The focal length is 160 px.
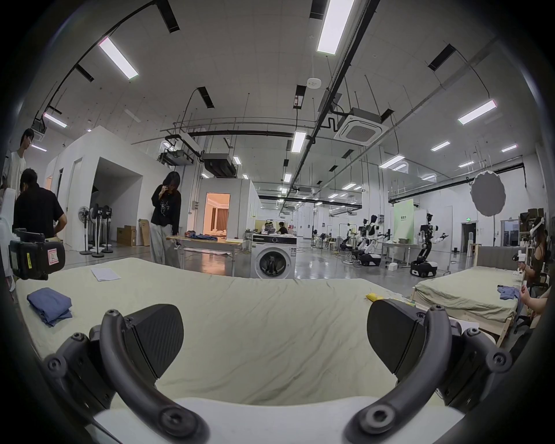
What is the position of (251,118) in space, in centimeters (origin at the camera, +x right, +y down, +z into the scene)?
(-106.0, -418.0, 572.6)

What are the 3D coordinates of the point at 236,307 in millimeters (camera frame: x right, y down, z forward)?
(-181, 375, 644)

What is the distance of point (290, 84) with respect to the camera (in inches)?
154.04

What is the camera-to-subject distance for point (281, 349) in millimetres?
398

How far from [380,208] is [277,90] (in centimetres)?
630.1

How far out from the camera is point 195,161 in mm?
6236

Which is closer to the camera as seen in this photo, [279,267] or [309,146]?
[279,267]

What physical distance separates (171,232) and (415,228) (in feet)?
20.498

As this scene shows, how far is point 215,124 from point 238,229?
4.635m

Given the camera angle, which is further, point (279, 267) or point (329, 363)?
point (279, 267)

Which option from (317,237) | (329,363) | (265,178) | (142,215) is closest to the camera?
(329,363)

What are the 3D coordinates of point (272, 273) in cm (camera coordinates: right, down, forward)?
(-7.9, 69.5, 216.3)

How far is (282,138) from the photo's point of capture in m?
7.240

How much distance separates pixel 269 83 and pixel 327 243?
7.342m

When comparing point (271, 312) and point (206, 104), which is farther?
point (206, 104)

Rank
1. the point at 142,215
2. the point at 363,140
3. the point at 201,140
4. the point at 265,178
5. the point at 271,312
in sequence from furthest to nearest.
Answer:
the point at 265,178 → the point at 201,140 → the point at 142,215 → the point at 363,140 → the point at 271,312

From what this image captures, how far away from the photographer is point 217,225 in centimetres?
717.0

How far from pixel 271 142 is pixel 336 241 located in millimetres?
5995

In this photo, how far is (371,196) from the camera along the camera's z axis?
655.0 cm

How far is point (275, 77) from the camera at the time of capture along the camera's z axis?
3637 mm

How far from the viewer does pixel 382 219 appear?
252.35 inches

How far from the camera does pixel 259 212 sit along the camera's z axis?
8433 mm

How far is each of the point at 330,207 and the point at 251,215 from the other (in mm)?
4114
